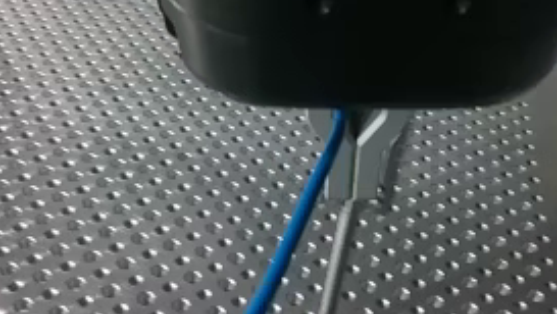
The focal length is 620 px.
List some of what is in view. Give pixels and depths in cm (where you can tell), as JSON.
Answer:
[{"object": "blue cable", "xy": [280, 262]}, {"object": "thin post", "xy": [331, 278], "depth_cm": 29.9}]

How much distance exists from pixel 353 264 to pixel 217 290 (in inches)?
3.31

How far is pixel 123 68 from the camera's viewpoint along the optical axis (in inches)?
20.42

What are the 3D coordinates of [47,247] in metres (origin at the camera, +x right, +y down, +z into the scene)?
(-0.134, 0.053, 0.369)

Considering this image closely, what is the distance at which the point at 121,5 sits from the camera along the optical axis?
0.601 meters

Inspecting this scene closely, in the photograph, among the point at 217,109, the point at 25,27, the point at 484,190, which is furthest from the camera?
the point at 25,27

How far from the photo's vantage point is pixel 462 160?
18.20 inches

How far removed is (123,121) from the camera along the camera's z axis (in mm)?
464

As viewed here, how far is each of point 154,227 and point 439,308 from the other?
17.8 centimetres

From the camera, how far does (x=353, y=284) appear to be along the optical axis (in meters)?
0.364

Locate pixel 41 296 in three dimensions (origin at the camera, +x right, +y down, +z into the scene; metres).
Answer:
(-0.128, 0.076, 0.344)

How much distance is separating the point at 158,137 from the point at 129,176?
4.3 centimetres

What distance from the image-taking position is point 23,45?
1.746 feet

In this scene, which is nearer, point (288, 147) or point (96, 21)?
point (288, 147)

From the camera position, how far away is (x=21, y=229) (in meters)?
0.383

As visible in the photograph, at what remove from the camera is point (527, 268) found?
386 millimetres

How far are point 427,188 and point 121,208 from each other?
208mm

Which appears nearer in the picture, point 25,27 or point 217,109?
point 217,109
